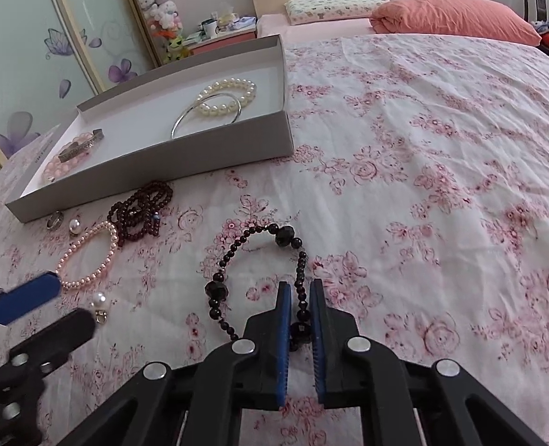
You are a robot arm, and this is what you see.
(1) How far is the surface at (73, 303) to the surface at (331, 191)?
Solution: around 7.4 inches
(2) Estimate how far the surface at (302, 51) lies from the surface at (362, 306) in the physical scene.
Solution: around 13.1 inches
(3) what depth is the surface at (234, 253) at
Solution: around 6.0 inches
(4) The surface at (362, 306) — depth?
Solution: around 4.7 inches
